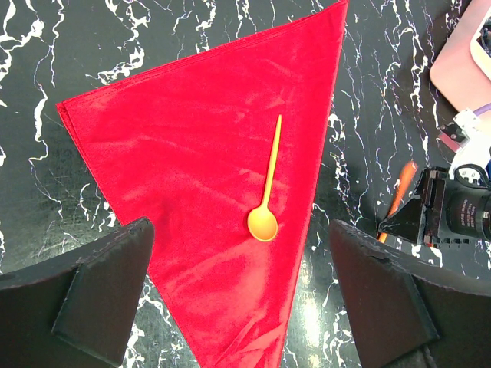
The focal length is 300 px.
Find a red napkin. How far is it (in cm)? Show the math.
Location: (173, 139)
Endpoints: (202, 53), (292, 301)
Span in the image = sqrt((292 - 202)^2 + (301 - 53)^2) = 264 px
True span ≈ 34.4 cm
Depth = focal length * true span / span in the image = 300 * 34.4 / 264 = 39.1 cm
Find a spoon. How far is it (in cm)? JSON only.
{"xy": [261, 221], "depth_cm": 38.0}
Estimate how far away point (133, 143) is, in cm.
34.6
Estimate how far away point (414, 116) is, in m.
0.515
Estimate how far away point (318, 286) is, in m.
0.404
